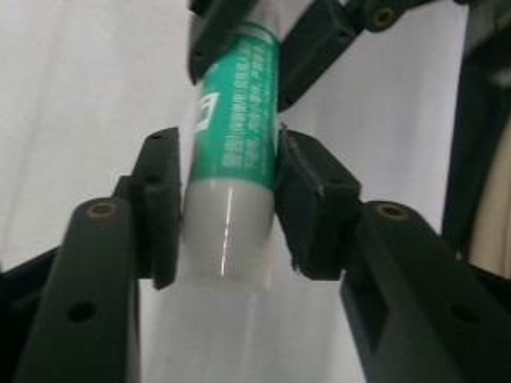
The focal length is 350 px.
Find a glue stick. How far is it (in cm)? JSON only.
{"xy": [229, 208], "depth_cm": 8.4}
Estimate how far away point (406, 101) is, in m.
0.180
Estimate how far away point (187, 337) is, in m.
0.151
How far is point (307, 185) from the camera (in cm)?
7.6
